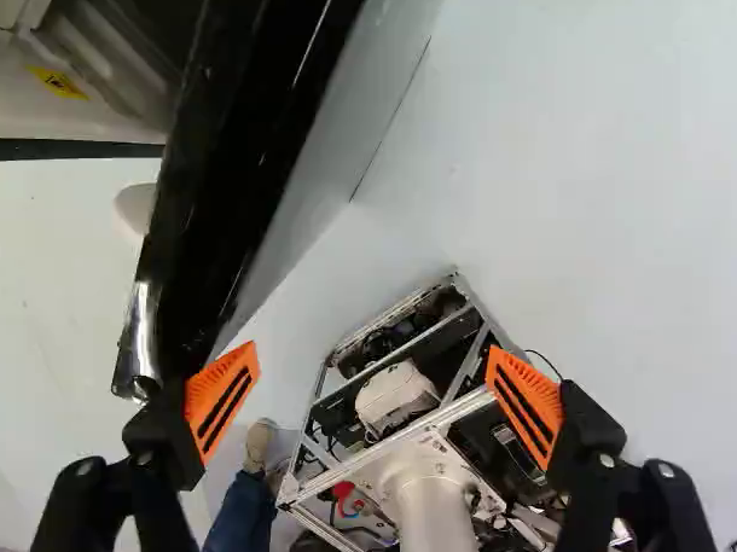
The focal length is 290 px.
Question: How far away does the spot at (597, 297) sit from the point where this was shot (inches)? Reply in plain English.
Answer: From where the picture was taken, the spot at (597, 297) is about 37.7 inches away.

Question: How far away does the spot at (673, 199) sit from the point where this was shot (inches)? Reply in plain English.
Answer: From where the picture was taken, the spot at (673, 199) is about 33.6 inches away.

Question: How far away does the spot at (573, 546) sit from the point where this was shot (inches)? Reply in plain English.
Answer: From where the picture was taken, the spot at (573, 546) is about 2.9 inches away.

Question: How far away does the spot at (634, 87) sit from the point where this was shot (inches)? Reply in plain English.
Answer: From where the picture was taken, the spot at (634, 87) is about 30.0 inches away.

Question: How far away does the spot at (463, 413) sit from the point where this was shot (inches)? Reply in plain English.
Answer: From where the picture was taken, the spot at (463, 413) is about 17.5 inches away.

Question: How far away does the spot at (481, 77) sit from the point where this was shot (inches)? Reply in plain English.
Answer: From where the picture was taken, the spot at (481, 77) is about 30.2 inches away.

